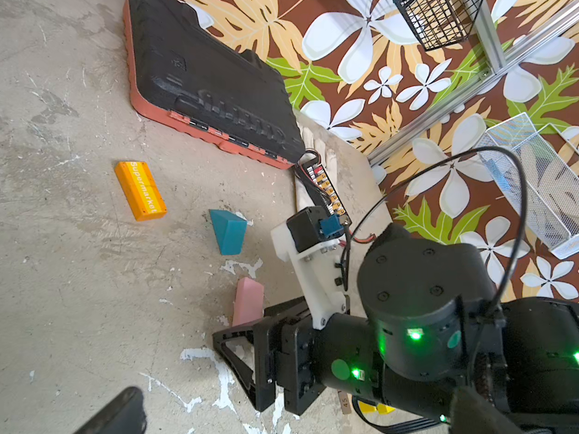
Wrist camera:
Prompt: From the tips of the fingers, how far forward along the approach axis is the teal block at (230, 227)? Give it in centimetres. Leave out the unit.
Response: 26.7

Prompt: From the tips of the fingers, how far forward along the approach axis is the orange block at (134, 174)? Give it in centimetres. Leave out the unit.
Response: 24.4

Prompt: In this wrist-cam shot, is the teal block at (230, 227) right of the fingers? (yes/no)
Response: no

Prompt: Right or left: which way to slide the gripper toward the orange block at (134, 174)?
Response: left

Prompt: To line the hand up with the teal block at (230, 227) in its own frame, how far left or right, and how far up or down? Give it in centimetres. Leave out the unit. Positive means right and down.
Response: -7.5, 7.2

